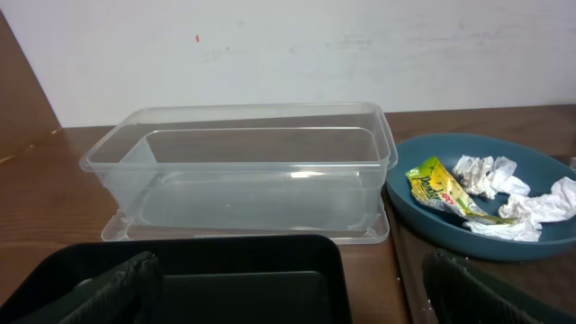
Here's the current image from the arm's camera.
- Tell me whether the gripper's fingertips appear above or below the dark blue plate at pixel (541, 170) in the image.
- Below
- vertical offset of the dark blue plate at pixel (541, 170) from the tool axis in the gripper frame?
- 84 mm down
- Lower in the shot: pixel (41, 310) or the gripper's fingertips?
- Pixel (41, 310)
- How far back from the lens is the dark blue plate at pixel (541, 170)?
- 337 mm
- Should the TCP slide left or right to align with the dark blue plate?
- Right
